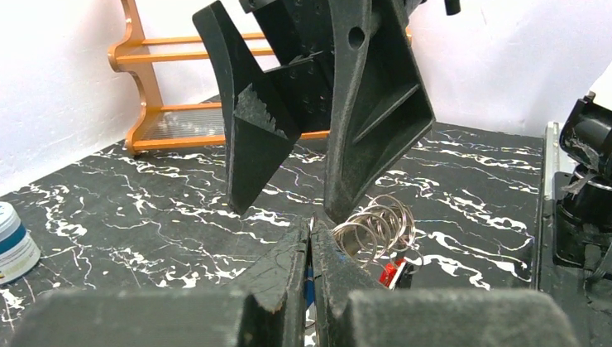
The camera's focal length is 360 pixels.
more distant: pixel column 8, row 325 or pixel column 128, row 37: Pixel column 128, row 37
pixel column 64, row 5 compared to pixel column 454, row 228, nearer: Pixel column 454, row 228
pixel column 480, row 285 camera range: 357 millimeters
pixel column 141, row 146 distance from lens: 619 millimeters
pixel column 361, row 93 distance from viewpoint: 164 millimeters
